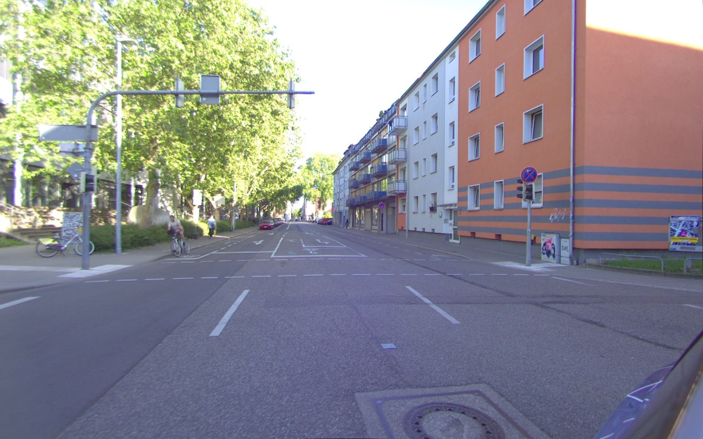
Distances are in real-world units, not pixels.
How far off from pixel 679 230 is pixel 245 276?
41.1 ft

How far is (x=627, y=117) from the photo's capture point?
12.9m

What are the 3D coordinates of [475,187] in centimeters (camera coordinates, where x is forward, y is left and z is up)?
(2095, -739, 157)

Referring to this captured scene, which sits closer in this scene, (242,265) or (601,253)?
(242,265)

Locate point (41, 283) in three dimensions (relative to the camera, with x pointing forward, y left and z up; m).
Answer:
(8.69, 7.31, -1.57)

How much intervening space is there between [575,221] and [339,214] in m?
65.8

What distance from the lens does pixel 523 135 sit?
1615 centimetres

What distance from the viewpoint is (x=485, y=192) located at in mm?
19212

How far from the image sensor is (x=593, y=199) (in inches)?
499

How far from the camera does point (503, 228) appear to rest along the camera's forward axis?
1761 cm

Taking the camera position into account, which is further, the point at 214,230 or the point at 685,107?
the point at 214,230

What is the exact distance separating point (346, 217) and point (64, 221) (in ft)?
183

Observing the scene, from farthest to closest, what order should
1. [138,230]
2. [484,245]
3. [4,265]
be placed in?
[484,245], [138,230], [4,265]

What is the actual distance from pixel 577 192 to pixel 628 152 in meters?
2.16

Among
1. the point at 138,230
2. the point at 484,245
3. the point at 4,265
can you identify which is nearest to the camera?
the point at 4,265

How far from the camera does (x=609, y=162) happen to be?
12.8m

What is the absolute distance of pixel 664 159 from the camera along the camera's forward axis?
43.0 feet

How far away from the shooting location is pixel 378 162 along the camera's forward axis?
39436 mm

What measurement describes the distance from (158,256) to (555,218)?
1581 cm

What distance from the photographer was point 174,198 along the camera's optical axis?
157 feet

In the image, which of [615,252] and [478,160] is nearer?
[615,252]

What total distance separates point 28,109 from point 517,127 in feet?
69.1

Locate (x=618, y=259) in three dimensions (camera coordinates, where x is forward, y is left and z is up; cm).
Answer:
(1225, -915, -144)
